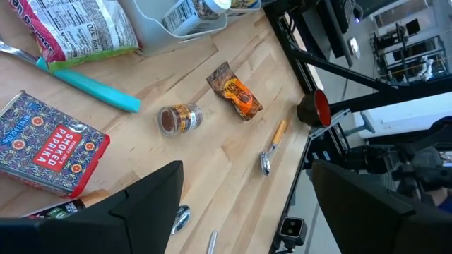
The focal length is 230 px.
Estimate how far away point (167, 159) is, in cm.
32.5
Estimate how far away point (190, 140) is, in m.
0.361
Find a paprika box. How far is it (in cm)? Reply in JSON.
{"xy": [46, 144], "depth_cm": 19.1}
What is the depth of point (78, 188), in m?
0.200
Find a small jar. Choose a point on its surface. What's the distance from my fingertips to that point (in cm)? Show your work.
Where the fingertips would meet: at (249, 169), depth ≈ 11.0 cm
Small jar: at (179, 118), depth ≈ 30.4 cm
Forward = object depth - fingertip depth = 30.4 - 11.0 = 19.4 cm
Right of the fingertips ≈ -7.5 cm
Down from the fingertips ≈ -3.4 cm
Distance = sqrt(forward^2 + right^2 + down^2) = sqrt(19.4^2 + (-7.5)^2 + (-3.4)^2) = 21.1 cm
